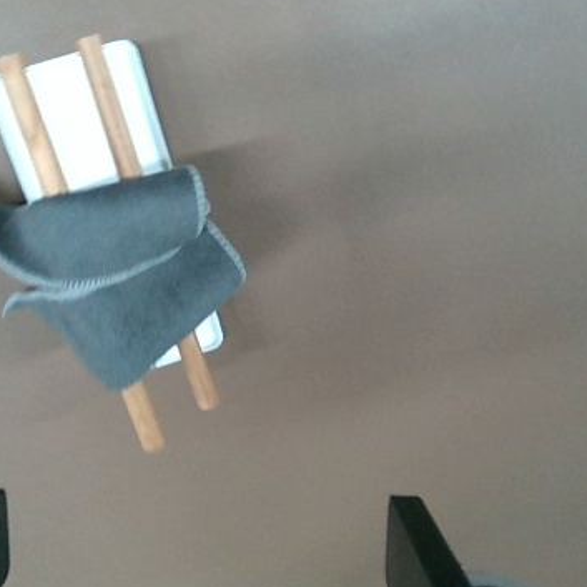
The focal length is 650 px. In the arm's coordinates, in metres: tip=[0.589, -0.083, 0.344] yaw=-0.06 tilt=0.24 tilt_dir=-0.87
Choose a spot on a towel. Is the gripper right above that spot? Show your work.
Towel: at (125, 261)
Where the gripper would land: (159, 295)
Offset right in the picture ≈ -0.018 m
Offset up in the picture ≈ 0.022 m
Picture right, in the arm's axes = (cos(yaw), sin(yaw)) = (cos(-0.06), sin(-0.06)) = (0.998, -0.060)
Picture up, in the arm's axes = (-sin(yaw), cos(yaw)) = (0.060, 0.998)
Move = offset right × picture right + offset up × picture up = -0.018 × (0.998, -0.060) + 0.022 × (0.060, 0.998) = (-0.017, 0.023) m
New position = tip + move = (0.589, -0.083) + (-0.017, 0.023) = (0.572, -0.060) m
Length of the move = √((-0.017)² + 0.023²) = 0.029 m
Lined up (within 0.02 m)? 0.029 ≥ 0.02, so no
